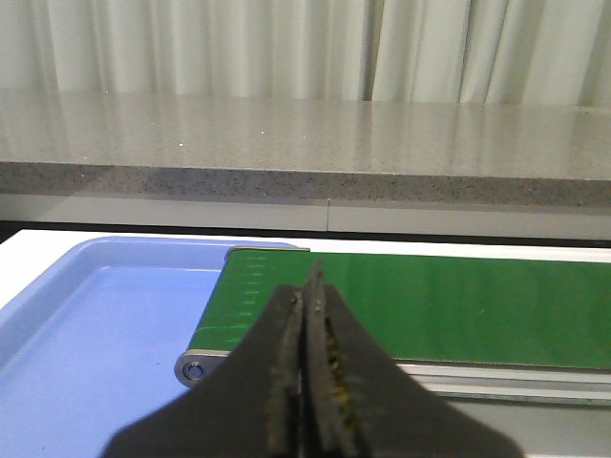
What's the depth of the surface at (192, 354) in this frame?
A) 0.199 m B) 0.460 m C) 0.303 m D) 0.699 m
C
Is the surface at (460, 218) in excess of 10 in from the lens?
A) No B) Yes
B
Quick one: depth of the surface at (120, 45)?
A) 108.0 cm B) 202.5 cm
A
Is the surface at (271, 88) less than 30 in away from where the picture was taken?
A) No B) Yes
A
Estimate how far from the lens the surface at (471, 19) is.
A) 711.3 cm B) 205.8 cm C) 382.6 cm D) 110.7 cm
D
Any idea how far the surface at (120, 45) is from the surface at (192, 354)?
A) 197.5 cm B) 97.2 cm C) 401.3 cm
B
